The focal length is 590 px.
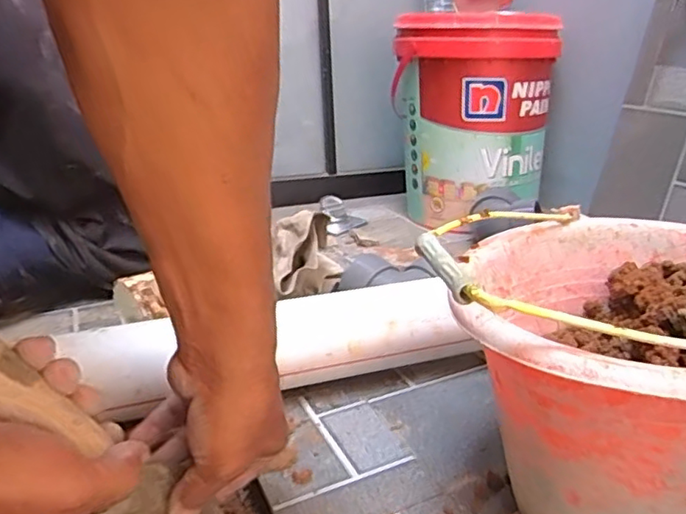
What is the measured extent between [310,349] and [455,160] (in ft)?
1.919

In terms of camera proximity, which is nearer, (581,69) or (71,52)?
(71,52)

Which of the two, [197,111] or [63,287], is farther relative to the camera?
[63,287]

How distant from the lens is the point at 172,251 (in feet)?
1.144

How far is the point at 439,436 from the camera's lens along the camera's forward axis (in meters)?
0.538

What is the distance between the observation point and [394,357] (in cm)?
59.5

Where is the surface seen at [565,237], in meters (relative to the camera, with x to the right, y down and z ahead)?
(0.193, -0.017, 0.490)

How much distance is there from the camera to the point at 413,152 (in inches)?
44.23

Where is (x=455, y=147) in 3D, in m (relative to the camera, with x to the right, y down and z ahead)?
(0.201, -0.193, 1.039)

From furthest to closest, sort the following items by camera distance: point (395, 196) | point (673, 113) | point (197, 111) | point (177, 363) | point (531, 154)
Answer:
point (395, 196), point (531, 154), point (673, 113), point (177, 363), point (197, 111)

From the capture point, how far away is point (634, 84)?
926 millimetres

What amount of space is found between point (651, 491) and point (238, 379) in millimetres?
256

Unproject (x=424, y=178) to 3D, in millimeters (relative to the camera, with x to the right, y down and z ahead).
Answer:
(155, -146, 1105)

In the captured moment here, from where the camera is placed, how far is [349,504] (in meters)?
0.467

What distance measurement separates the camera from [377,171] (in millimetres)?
1311

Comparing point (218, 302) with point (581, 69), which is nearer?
point (218, 302)

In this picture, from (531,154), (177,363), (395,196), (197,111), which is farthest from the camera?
(395,196)

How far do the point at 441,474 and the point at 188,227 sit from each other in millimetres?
299

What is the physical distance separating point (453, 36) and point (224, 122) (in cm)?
76.9

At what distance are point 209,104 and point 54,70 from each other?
1.917 ft

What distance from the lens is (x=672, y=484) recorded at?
0.311 meters

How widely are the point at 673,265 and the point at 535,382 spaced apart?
229mm

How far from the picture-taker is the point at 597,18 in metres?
1.031
